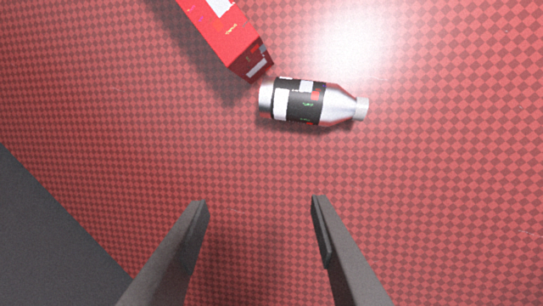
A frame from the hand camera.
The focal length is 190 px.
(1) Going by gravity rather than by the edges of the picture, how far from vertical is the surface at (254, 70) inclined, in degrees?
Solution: about 0 degrees
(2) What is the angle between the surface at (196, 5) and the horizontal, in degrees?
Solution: about 0 degrees
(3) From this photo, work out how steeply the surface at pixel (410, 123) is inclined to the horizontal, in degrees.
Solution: about 0 degrees
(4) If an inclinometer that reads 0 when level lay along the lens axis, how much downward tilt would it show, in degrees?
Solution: about 76 degrees
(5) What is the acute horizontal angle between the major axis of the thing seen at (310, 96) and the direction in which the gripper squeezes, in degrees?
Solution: about 11 degrees
